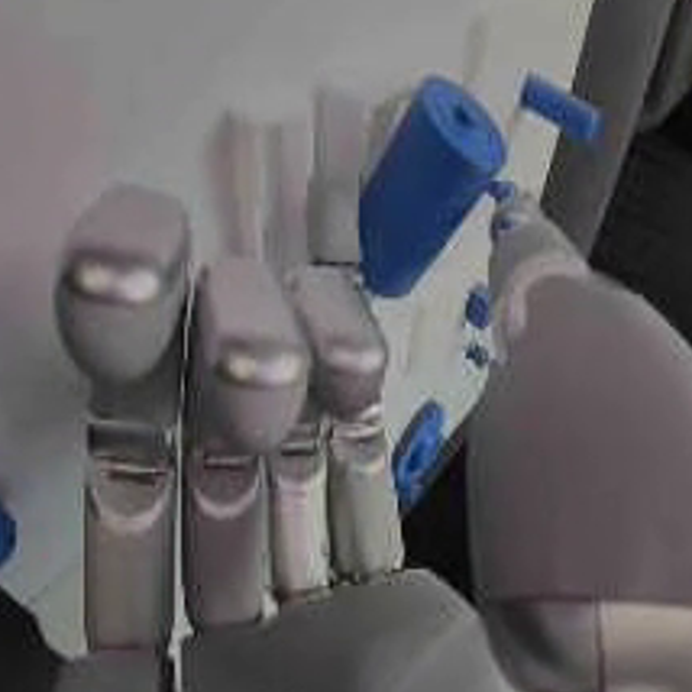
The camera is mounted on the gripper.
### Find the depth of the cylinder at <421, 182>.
The depth at the cylinder at <421, 182> is 13.1 cm.

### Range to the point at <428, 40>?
Relative to the camera, the point at <428, 40> sits at a depth of 15.3 cm.

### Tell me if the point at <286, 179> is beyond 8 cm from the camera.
yes

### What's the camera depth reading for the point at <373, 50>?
From the viewpoint of this photo, the point at <373, 50> is 13.8 cm away.

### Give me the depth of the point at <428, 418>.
The depth of the point at <428, 418> is 33.1 cm.

